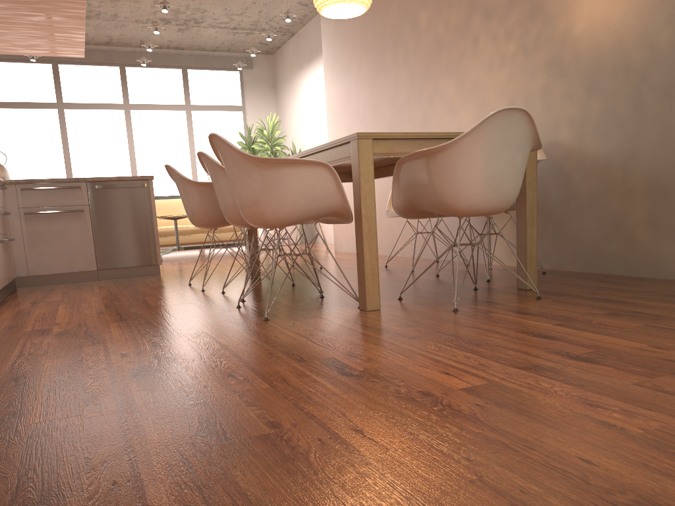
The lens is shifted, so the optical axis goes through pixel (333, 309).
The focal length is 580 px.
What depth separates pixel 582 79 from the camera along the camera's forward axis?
3.54 meters

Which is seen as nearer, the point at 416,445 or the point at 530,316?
the point at 416,445

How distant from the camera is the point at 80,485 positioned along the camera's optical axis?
1059mm

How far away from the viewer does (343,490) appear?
98 cm

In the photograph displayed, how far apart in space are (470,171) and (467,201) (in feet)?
0.43

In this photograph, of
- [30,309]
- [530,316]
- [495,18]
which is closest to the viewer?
[530,316]

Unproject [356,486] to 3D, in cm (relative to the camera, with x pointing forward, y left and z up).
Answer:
(99, -4, -30)

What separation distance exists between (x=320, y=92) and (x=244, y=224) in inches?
244

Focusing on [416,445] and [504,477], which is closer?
[504,477]

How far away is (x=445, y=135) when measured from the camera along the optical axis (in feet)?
9.09

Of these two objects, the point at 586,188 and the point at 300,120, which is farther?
the point at 300,120

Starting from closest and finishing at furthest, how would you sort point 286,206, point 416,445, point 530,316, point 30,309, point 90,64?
point 416,445
point 530,316
point 286,206
point 30,309
point 90,64

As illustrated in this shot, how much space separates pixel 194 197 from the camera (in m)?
3.88

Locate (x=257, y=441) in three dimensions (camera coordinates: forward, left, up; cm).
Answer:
(122, 16, -28)

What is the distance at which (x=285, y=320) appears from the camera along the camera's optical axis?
2618 mm

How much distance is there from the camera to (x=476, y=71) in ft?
14.5

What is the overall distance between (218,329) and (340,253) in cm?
442

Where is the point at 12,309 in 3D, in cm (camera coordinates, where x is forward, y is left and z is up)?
(354, 195, 0)

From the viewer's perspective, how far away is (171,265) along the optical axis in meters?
6.46

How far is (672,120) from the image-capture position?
9.98 ft

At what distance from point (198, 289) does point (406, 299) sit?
165cm

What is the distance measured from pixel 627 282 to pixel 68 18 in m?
5.95

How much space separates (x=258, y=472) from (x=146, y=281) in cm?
404
